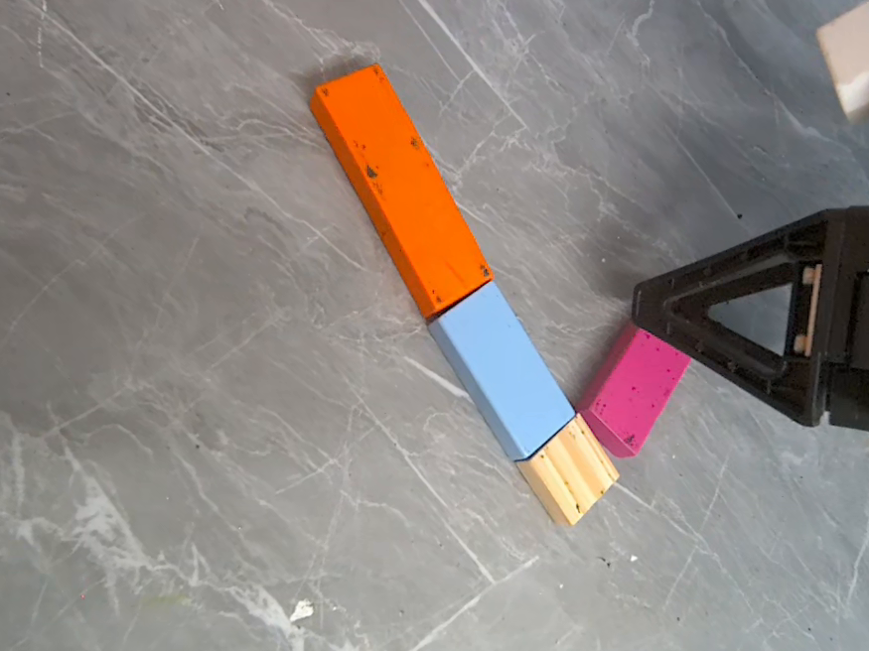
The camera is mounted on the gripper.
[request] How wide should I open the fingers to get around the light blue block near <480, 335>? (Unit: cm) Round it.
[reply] 3cm
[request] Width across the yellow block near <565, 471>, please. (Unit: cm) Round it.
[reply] 3cm
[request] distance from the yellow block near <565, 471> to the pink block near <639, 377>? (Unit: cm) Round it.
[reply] 6cm
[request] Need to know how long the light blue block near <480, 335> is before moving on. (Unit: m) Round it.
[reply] 0.06m
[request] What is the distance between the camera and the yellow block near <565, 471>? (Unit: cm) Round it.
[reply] 26cm
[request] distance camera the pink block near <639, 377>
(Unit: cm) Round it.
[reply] 29cm
